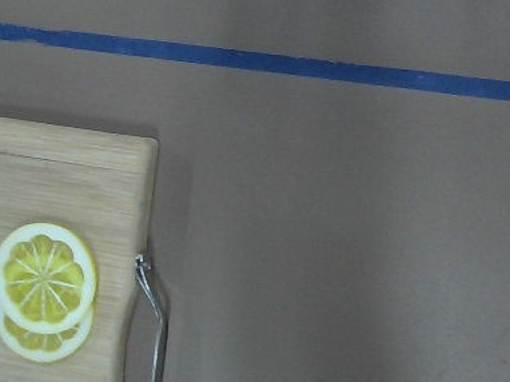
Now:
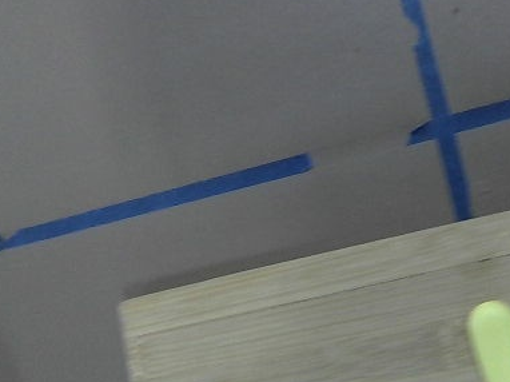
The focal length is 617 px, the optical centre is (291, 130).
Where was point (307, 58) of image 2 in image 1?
out of view
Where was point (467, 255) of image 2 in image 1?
out of view
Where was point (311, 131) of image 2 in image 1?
out of view
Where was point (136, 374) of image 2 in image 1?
out of view
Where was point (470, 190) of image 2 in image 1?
out of view
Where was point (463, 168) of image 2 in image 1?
out of view
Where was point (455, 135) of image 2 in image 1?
out of view
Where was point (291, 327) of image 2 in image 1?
out of view
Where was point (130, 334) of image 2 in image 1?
out of view
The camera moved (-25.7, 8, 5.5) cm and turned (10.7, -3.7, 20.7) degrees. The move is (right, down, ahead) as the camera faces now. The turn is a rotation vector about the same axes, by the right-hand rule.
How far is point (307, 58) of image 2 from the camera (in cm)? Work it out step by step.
In image 1: out of view, so can't triangulate
Estimated depth ≈ 34.1 cm
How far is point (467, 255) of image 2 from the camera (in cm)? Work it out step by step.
In image 1: out of view, so can't triangulate
Estimated depth ≈ 29.7 cm
